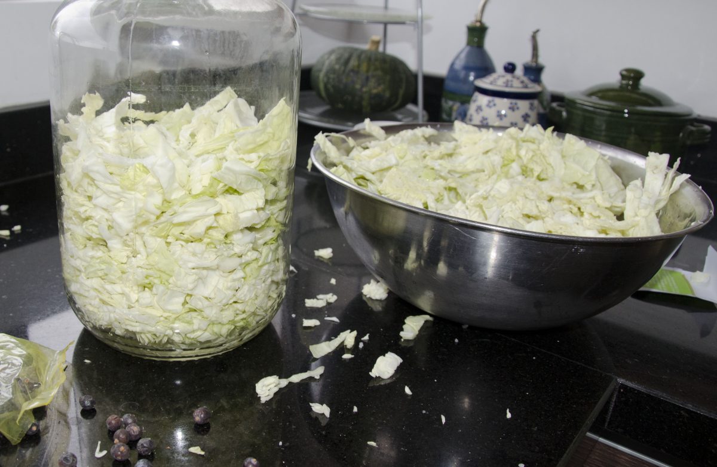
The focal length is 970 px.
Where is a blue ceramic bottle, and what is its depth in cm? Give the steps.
Position in the image: (465, 74)
Edges: (447, 121), (484, 24)
Span in pixels = sqrt((484 - 447)**2 + (121 - 24)**2) = 104 px
True span ~ 16.3 cm
Distance = focal length * true span / span in pixels = 970 * 16.3 / 104 = 152.0 cm
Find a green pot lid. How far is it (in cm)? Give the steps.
Position in the image: (630, 98)
Edges: (566, 94), (691, 110)
Span in pixels = sqrt((691 - 566)**2 + (110 - 94)**2) = 126 px
True span ~ 17.2 cm
Distance = focal length * true span / span in pixels = 970 * 17.2 / 126 = 132.4 cm
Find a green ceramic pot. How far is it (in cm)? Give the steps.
Position in the image: (628, 117)
Edges: (551, 104), (709, 131)
Span in pixels = sqrt((709 - 551)**2 + (131 - 104)**2) = 160 px
True span ~ 21.7 cm
Distance = focal length * true span / span in pixels = 970 * 21.7 / 160 = 131.6 cm
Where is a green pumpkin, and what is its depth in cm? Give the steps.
Position in the image: (362, 79)
Edges: (311, 73), (415, 86)
Span in pixels = sqrt((415 - 311)**2 + (86 - 73)**2) = 105 px
True span ~ 16.7 cm
Distance = focal length * true span / span in pixels = 970 * 16.7 / 105 = 154.3 cm
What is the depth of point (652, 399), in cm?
96.0
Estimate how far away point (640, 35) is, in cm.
150.5
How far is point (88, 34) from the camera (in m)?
0.891
